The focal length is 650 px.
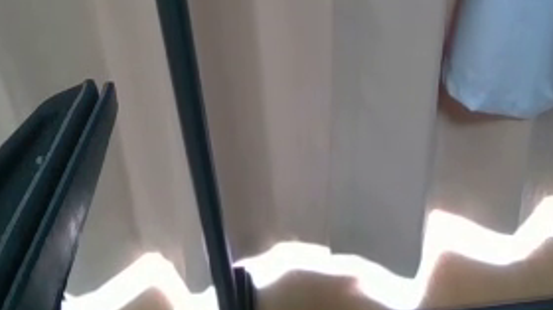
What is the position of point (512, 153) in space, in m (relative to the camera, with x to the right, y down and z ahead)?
(0.310, -0.004, 0.843)

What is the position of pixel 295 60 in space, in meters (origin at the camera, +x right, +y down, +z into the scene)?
(0.021, -0.111, 0.745)

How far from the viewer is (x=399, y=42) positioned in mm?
657

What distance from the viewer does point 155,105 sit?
73.7 cm

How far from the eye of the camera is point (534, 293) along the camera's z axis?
921 mm

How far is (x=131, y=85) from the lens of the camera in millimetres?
745

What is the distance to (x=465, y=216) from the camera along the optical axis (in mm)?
968

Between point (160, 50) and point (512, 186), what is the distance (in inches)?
20.38

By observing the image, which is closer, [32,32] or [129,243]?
[32,32]

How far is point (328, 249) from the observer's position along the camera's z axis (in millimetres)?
961

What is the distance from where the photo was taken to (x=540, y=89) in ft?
2.38

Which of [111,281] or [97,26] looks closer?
[97,26]

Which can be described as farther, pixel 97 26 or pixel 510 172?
pixel 510 172

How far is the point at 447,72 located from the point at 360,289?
0.37 metres

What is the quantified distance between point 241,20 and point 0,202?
610 millimetres

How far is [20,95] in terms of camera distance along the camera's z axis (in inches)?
27.89

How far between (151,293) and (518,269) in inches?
21.64

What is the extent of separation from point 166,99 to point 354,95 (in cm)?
21.1

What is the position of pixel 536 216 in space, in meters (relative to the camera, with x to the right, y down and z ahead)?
(0.392, 0.091, 0.972)

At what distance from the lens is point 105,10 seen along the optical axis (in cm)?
67.6

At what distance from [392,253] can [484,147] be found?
0.19 m
